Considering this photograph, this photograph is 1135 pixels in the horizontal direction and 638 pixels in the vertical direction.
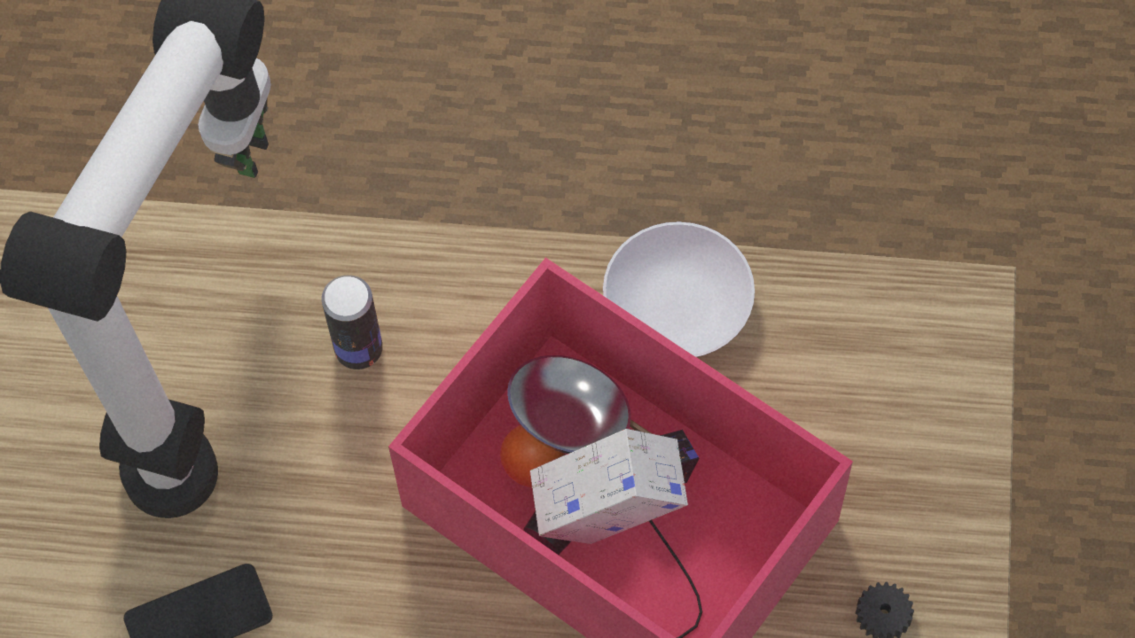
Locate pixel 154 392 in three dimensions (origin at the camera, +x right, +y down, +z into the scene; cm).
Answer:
(-40.0, 7.1, 235.7)

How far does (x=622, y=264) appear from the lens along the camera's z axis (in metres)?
2.657

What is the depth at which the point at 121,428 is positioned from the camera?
239.8 cm

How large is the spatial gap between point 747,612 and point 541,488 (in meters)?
0.236

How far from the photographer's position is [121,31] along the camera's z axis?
3.761 metres

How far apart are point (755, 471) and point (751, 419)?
127 millimetres

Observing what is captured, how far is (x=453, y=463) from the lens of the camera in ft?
8.490

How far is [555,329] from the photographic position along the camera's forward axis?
8.610 ft

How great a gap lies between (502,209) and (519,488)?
3.606ft

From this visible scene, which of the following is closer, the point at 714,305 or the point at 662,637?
the point at 662,637

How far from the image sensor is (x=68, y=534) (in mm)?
2565

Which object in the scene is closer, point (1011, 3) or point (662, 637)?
point (662, 637)

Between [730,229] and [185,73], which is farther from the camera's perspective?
[730,229]

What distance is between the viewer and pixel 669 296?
8.743 ft

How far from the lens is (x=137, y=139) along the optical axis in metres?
2.175

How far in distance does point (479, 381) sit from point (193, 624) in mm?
387

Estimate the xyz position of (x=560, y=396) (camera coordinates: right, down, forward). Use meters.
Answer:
(-0.007, 0.081, 2.539)

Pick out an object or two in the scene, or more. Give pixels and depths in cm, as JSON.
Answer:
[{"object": "box", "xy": [608, 486], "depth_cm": 234.1}, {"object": "gear", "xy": [888, 602], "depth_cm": 249.5}]
